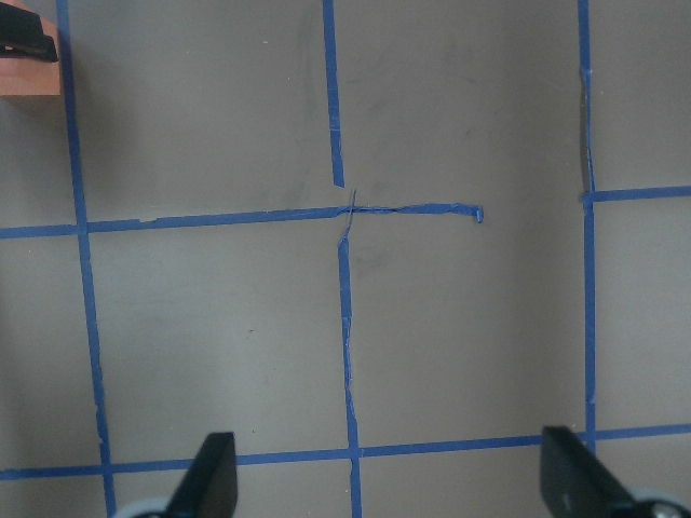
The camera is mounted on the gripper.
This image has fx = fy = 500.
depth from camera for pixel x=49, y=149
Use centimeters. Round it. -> 47 cm
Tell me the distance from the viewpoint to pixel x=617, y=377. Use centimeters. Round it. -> 50 cm
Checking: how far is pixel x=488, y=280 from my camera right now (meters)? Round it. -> 0.49 m
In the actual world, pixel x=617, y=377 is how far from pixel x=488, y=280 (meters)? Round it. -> 0.17 m
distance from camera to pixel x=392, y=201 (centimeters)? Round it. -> 48 cm
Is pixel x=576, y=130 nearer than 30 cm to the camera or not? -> no
